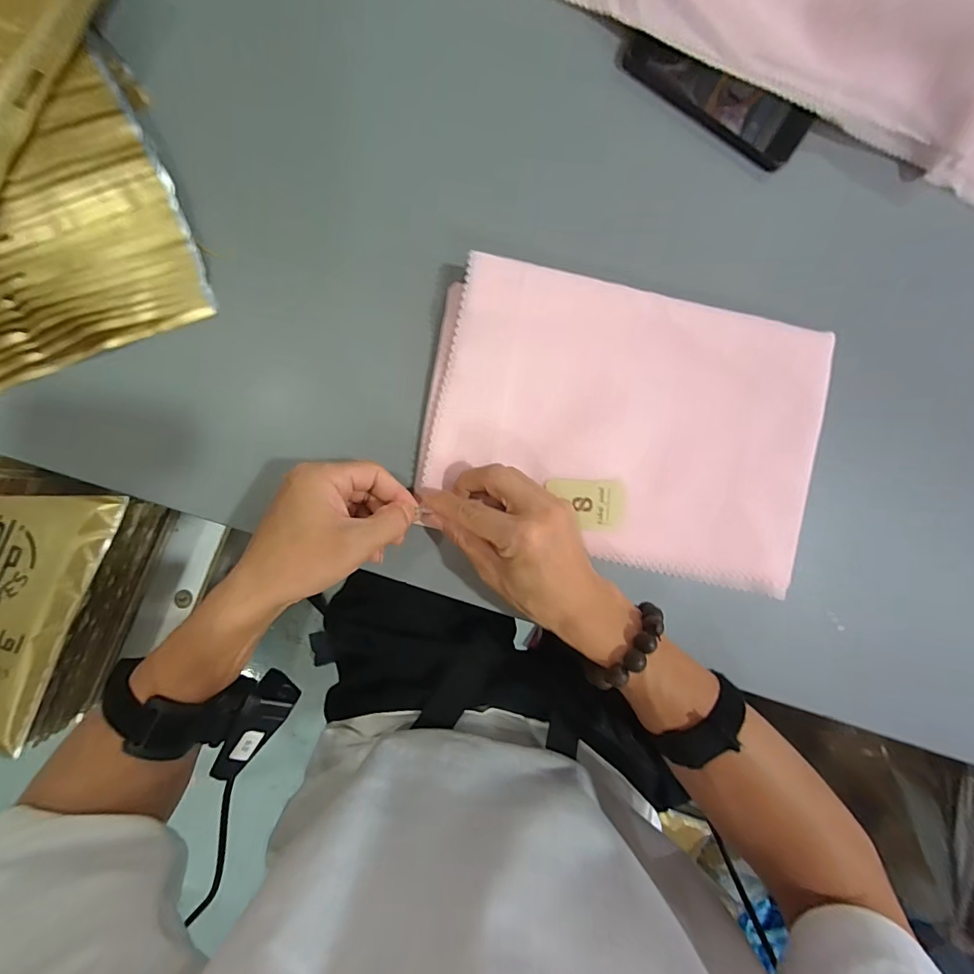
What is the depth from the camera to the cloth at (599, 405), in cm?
34.5
